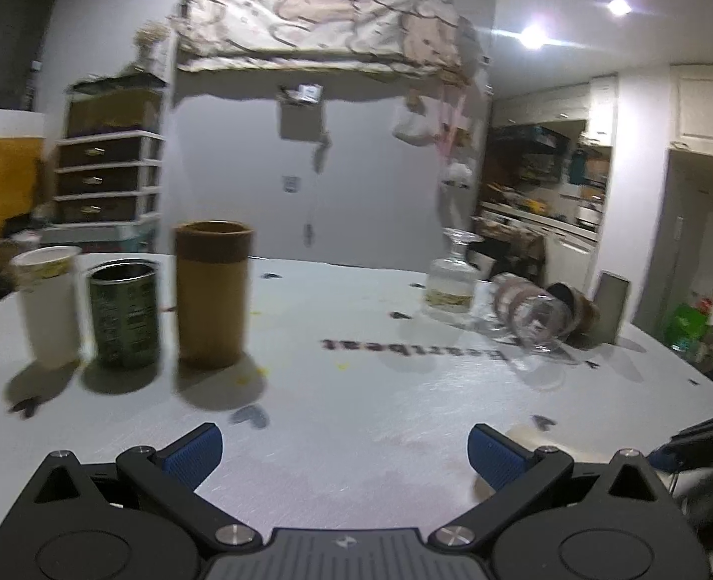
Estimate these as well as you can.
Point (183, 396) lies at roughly 0.256 m from the camera.
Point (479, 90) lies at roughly 1.182 m from the camera.
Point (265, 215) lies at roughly 1.232 m from the camera.
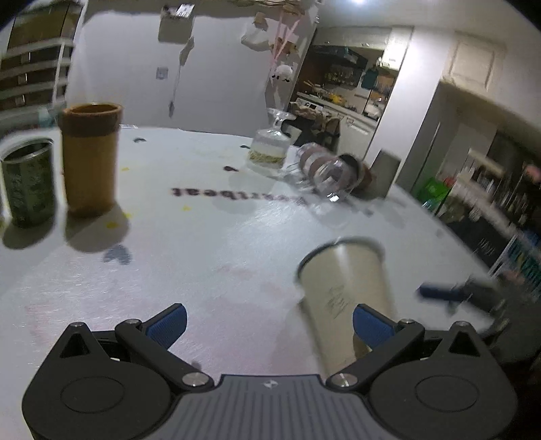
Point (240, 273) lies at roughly 0.241 m from the camera.
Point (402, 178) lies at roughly 1.720 m from the camera.
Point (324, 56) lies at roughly 2.517 m from the camera.
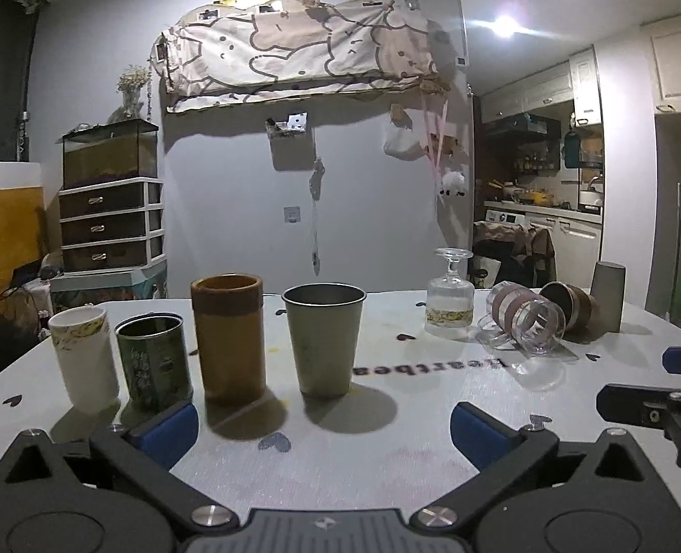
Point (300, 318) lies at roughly 0.347 m from the camera.
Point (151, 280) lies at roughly 1.116 m from the camera.
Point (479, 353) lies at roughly 0.471 m from the camera.
